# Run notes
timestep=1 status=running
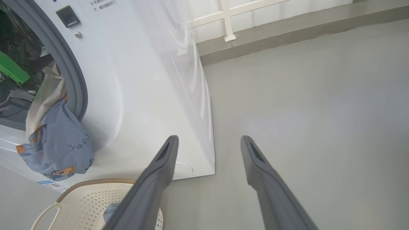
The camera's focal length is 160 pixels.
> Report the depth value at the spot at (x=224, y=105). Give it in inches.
approx. 26.0 in
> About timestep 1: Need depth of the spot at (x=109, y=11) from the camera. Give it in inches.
approx. 6.6 in
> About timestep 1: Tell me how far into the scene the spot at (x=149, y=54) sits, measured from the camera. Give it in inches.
approx. 8.0 in
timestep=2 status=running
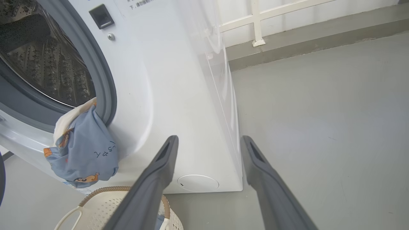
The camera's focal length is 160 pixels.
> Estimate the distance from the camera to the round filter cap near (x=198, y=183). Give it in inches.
approx. 14.9 in
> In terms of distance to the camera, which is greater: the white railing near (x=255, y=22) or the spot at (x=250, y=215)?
the white railing near (x=255, y=22)
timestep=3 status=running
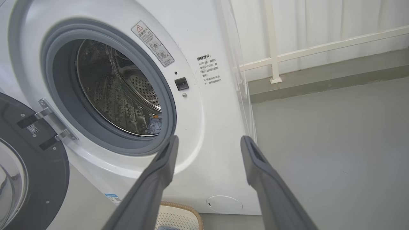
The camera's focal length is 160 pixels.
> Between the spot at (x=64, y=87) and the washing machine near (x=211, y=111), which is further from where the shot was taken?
the spot at (x=64, y=87)
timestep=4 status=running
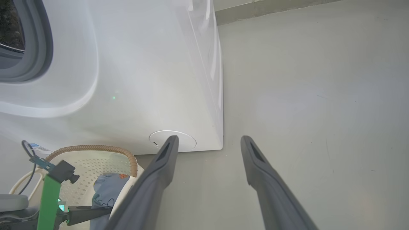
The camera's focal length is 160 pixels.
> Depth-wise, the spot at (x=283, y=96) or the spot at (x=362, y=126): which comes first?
the spot at (x=362, y=126)
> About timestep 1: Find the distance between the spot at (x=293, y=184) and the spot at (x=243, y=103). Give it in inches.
approx. 13.5 in
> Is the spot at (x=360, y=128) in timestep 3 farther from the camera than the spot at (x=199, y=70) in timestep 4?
yes
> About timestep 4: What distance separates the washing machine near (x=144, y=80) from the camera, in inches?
approx. 8.2 in
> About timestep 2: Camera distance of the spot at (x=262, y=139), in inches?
approx. 20.4 in
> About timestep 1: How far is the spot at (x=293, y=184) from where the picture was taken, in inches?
approx. 15.3 in
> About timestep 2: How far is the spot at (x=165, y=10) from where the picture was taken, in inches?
approx. 5.8 in
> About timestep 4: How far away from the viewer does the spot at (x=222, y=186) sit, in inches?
approx. 13.3 in
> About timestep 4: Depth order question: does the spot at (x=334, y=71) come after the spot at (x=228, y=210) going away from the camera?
yes
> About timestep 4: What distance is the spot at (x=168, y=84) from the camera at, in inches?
approx. 8.4 in
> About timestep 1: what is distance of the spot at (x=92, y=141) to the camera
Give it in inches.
approx. 13.8 in
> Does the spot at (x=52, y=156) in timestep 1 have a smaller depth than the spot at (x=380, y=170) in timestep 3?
yes
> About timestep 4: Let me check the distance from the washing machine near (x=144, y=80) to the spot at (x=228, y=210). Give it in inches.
approx. 11.3 in
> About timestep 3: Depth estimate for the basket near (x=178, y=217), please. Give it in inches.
approx. 17.5 in
